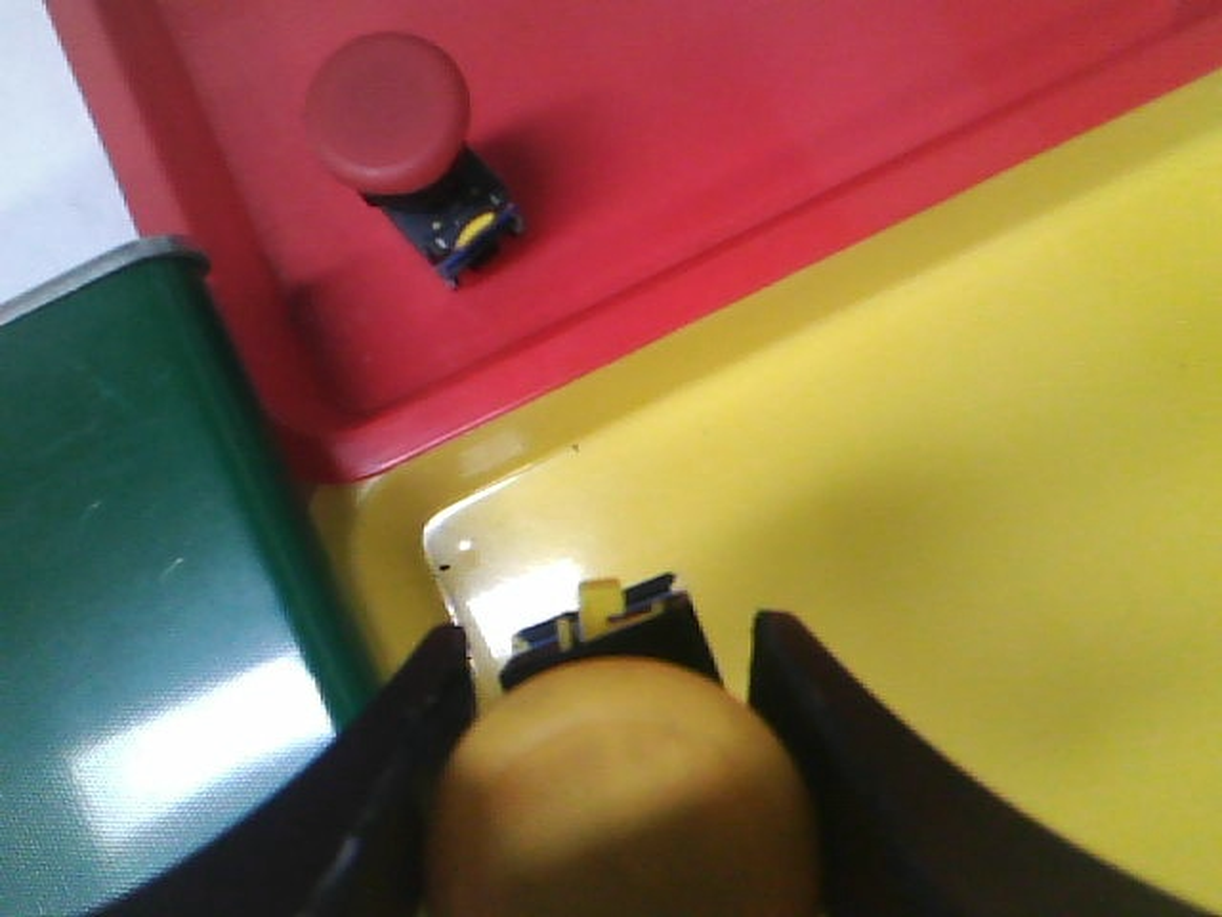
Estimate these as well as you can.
(1) Which side of the red button at (388,104) would you tap to send it away from the middle of the picture, left or right?
Solution: right
(2) Pushed sideways the short way to the frame's border, which border does the yellow tray at (940,447) hit, right or left?
Solution: right
